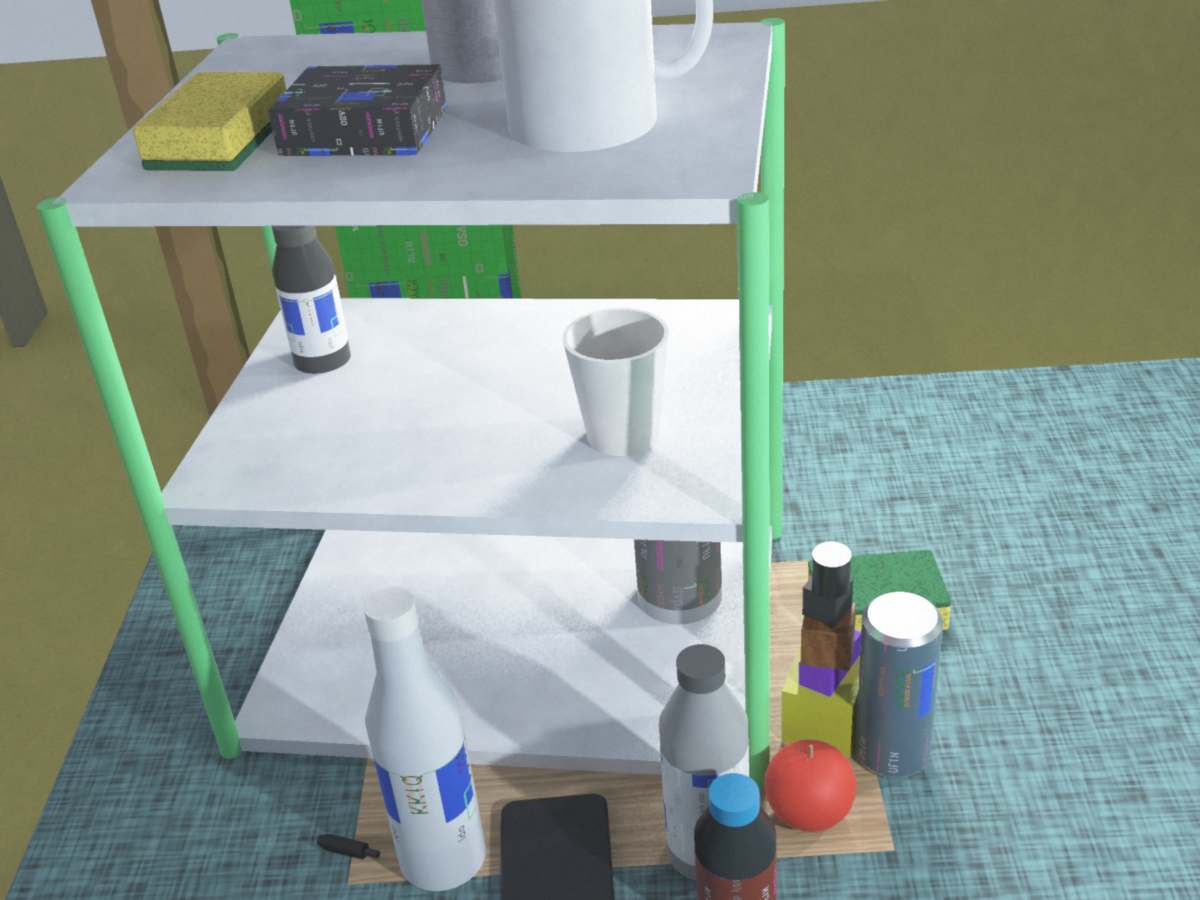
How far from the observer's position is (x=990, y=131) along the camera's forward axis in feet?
13.61

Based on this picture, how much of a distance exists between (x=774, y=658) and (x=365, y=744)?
322 millimetres

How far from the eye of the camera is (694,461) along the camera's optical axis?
905mm

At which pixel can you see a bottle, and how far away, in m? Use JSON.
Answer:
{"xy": [309, 300], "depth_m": 0.996}

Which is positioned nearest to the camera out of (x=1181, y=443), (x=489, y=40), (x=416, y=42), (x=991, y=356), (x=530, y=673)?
(x=489, y=40)

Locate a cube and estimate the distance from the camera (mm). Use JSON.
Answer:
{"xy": [828, 642], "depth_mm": 949}

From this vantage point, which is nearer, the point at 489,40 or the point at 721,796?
the point at 721,796

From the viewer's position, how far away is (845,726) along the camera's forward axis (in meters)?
0.97

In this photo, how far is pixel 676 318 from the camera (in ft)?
3.48

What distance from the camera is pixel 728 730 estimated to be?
0.84 m

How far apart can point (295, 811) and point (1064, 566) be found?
2.124 feet

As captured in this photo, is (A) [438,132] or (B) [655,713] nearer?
(A) [438,132]

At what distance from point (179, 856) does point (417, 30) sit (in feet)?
7.23

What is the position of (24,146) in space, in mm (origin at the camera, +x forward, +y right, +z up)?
(4628, -1941, 1024)

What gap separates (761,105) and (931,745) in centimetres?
47.7

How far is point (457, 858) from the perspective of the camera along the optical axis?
0.91 m

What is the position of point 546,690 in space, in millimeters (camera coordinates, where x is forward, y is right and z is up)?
(1049, -41, -184)

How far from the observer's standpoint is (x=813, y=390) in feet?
4.55

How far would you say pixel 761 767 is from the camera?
3.151 ft
